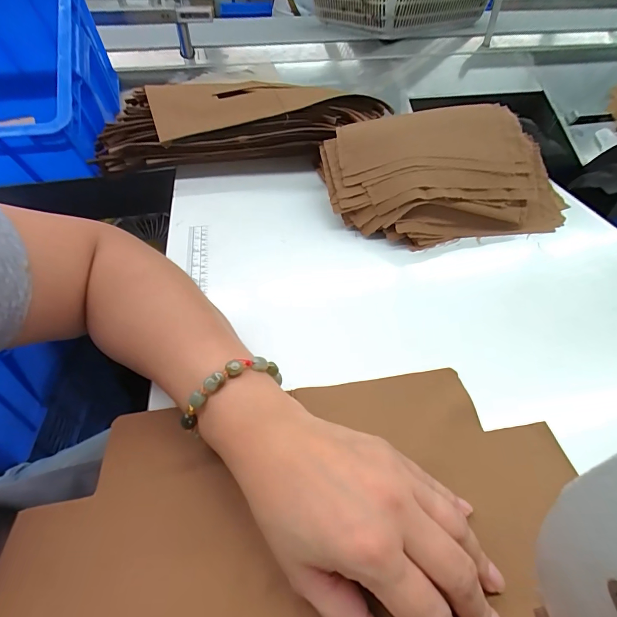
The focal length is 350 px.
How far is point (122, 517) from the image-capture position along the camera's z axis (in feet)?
0.716

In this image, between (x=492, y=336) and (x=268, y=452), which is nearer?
(x=268, y=452)

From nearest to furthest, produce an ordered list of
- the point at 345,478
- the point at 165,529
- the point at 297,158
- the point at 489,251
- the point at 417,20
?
the point at 345,478, the point at 165,529, the point at 489,251, the point at 297,158, the point at 417,20

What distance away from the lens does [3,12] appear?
0.586 metres

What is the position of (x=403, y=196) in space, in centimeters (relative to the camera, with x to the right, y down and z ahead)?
(10.5, -12.4, 38.9)

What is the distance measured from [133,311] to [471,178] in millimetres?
376

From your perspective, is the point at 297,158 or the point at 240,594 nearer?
the point at 240,594

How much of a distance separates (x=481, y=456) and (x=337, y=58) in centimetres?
90.0

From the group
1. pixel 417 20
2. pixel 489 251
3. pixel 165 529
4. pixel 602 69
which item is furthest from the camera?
pixel 602 69

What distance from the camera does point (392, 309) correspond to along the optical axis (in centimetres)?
44.5

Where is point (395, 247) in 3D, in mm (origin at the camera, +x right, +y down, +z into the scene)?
(100, -71, 406)

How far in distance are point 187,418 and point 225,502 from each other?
6.0 centimetres

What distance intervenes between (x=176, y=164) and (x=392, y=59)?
24.00 inches

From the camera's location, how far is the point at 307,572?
17.6 cm

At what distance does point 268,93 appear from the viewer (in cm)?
51.8

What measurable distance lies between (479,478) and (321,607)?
128 mm

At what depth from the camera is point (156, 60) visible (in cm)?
75.3

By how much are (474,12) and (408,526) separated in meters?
1.178

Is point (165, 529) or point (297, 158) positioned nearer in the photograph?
point (165, 529)

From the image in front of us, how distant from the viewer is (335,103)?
1.645 feet

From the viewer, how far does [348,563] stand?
6.28 inches

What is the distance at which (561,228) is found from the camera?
426 millimetres

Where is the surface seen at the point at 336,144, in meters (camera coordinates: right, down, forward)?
(0.036, -0.207, 0.444)
